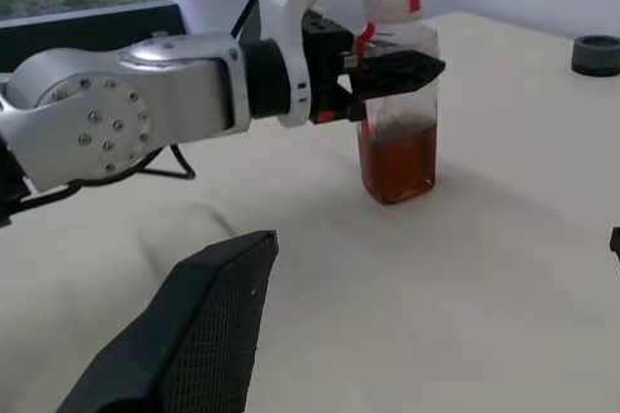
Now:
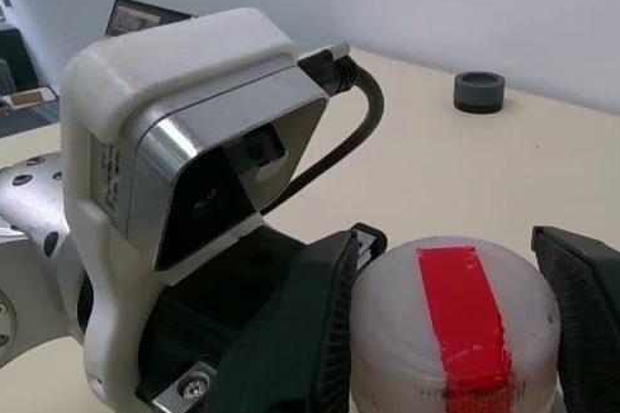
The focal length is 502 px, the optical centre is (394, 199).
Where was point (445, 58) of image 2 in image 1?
[566, 27]
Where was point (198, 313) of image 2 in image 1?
moved
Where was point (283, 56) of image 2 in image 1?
moved
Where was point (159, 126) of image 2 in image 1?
moved
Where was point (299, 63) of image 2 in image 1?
moved
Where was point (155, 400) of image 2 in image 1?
moved
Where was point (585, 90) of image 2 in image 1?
out of view
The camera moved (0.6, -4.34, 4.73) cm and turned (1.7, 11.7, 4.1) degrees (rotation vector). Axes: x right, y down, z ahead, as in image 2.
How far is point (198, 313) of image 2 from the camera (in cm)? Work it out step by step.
Match in image 1: it moved, so can't triangulate
Depth by eye ≈ 12.7 cm
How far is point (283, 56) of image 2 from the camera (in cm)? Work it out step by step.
Match in image 1: it moved, so can't triangulate
Depth by eye ≈ 11.3 cm
